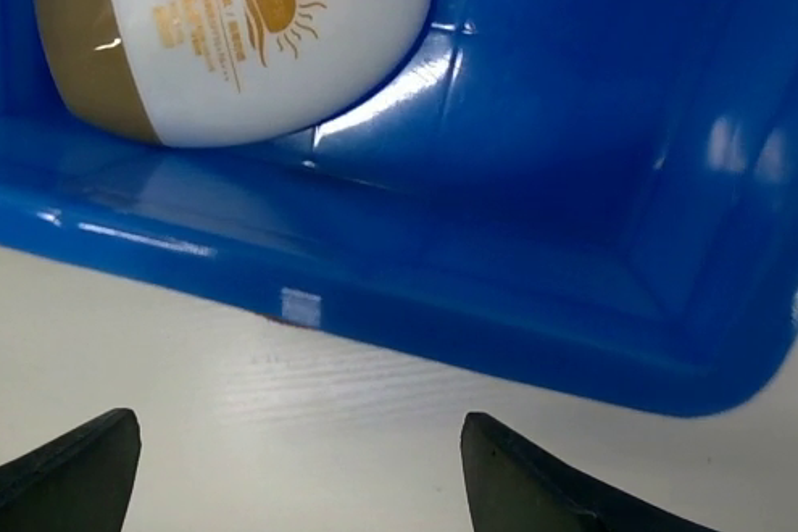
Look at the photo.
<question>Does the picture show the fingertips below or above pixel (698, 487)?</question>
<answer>In the picture, the fingertips are above pixel (698, 487).</answer>
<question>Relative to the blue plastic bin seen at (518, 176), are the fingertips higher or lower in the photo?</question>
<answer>In the photo, the fingertips appear lower than the blue plastic bin seen at (518, 176).</answer>
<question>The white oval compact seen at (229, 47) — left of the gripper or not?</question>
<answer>Yes</answer>
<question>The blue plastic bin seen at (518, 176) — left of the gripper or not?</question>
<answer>No</answer>
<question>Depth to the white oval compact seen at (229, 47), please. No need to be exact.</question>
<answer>About 157 mm from the camera.</answer>
